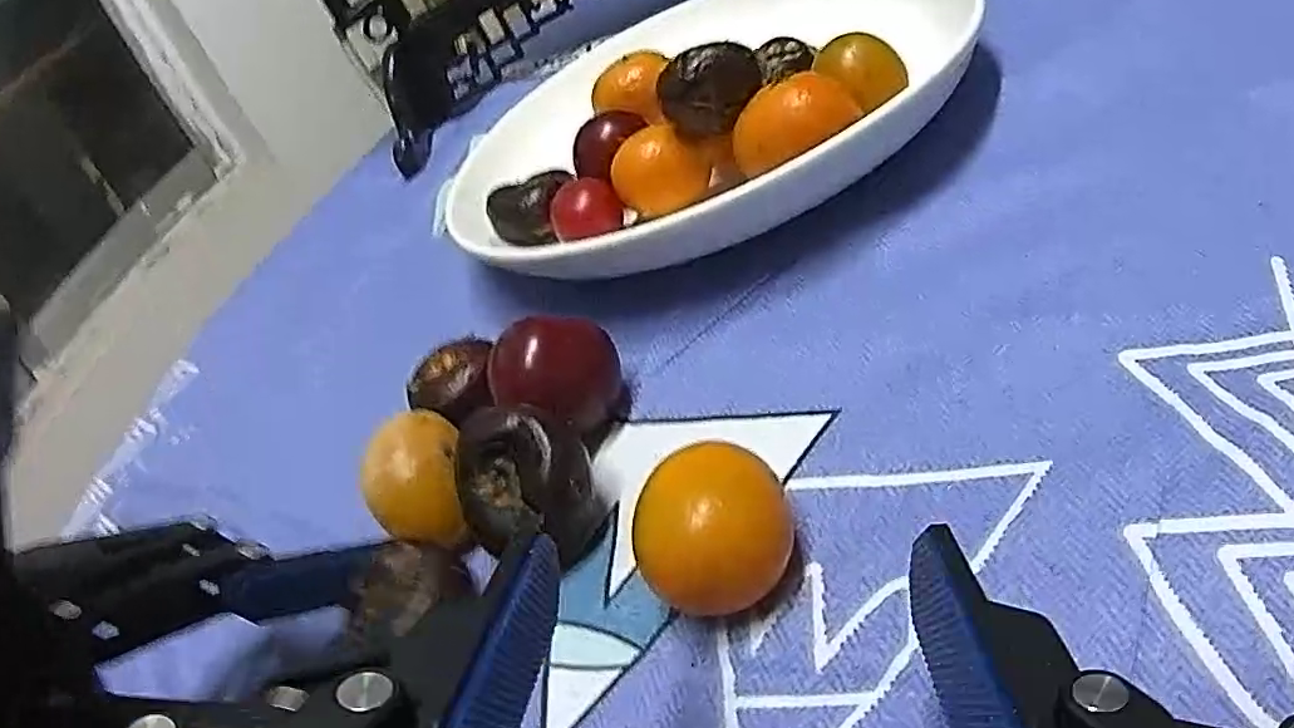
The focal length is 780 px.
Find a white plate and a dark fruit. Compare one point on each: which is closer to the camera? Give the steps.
White plate: pixel (923, 4), depth ≈ 32.8 cm
Dark fruit: pixel (707, 83), depth ≈ 25.6 cm
Depths: 25.6 < 32.8
Closer to the camera: dark fruit
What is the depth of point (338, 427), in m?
0.305
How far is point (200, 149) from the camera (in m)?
1.207
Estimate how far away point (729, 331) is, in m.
0.246
